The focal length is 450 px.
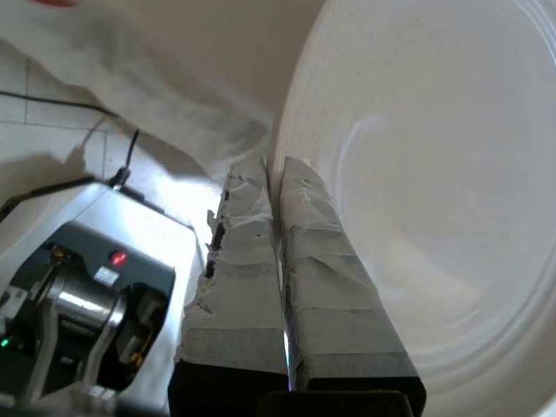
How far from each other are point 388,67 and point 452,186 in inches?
2.20

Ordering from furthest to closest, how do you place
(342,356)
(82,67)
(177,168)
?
(177,168), (82,67), (342,356)

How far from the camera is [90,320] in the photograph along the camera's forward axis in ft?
3.035

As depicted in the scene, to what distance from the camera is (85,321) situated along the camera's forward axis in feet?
3.021

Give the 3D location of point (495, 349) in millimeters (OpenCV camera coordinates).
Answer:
(89, 58, 195)

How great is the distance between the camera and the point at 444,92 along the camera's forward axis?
17.8cm

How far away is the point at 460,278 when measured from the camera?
7.70 inches

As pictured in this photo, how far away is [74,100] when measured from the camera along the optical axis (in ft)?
3.290

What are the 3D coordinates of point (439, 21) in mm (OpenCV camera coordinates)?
(59, -69, 169)

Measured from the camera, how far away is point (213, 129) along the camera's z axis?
709 mm

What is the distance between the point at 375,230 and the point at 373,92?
0.170 feet

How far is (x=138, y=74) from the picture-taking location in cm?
63.5

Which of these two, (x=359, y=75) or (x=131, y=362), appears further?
(x=131, y=362)

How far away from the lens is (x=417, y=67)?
171 mm

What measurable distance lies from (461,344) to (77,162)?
1021 millimetres

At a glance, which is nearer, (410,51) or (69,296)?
(410,51)

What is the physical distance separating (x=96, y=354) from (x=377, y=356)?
39.49 inches

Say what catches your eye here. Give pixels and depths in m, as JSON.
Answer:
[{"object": "plate", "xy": [481, 172], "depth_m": 0.191}]
